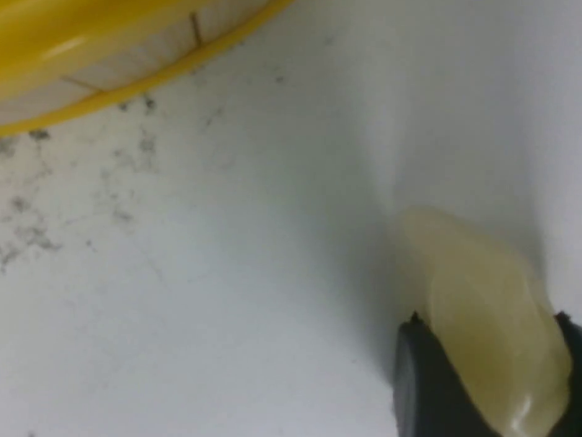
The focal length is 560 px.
(1) Depth of the point at (529, 127) from the viewer in millimetres?
Solution: Approx. 125mm.
(2) Is the point at (323, 374) less than 300mm from the camera?
Solution: Yes.
(3) How far back from the lens is the point at (36, 239) in millimetres?
Solution: Approx. 113mm.
(4) Where along the depth axis is the point at (486, 284), counting from the camera in millimetres?
Solution: Approx. 116mm.
(5) Estimate the camera's range to the point at (485, 255). [millimetres]
Solution: Approx. 119mm.
(6) From the camera, how far is the point at (37, 378) in millimetres?
Solution: Approx. 117mm.
(7) Let me know the depth of the point at (416, 61). [millimetres]
Solution: Approx. 120mm.
(8) how far the point at (36, 239) from the point at (416, 61)
[millimetres]
Solution: Approx. 87mm.
